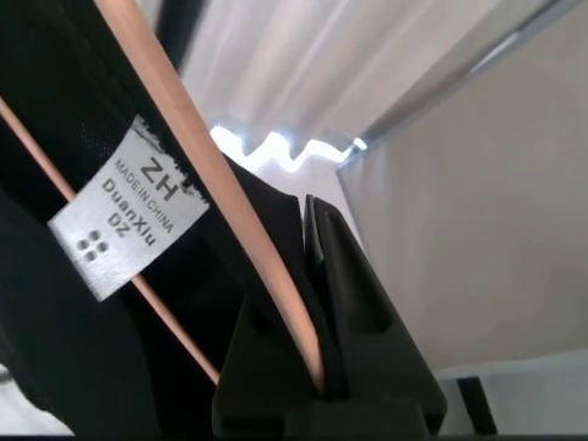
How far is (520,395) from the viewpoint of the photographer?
4.067 ft

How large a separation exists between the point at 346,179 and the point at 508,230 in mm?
631

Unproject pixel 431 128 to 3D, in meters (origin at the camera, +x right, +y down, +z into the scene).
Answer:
(0.433, -0.294, 1.282)

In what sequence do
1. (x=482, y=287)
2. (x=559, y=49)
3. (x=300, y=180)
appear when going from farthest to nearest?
(x=300, y=180), (x=482, y=287), (x=559, y=49)

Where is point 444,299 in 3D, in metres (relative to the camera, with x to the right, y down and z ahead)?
(0.466, 0.247, 1.271)

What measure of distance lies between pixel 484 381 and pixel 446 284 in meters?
0.374

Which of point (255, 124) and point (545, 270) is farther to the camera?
point (255, 124)

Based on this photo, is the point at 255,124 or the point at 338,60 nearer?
the point at 338,60

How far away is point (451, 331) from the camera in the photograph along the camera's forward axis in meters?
1.258

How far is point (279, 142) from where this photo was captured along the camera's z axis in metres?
1.468

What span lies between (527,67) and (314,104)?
1.904 ft

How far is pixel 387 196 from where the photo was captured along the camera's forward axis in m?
1.429

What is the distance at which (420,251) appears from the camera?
1.330 m

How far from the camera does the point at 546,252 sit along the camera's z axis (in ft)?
3.423

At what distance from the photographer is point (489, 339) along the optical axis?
1167mm

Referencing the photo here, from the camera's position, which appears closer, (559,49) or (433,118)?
(559,49)

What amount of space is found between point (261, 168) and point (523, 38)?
852 mm

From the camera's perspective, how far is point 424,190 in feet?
4.315

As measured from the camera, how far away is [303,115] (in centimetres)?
131.6

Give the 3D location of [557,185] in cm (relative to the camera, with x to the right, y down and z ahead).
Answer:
(65.2, -8.7, 101.7)

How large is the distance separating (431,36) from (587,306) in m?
0.770

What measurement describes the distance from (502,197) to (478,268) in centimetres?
21.6

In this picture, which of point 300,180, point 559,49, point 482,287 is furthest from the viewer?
point 300,180
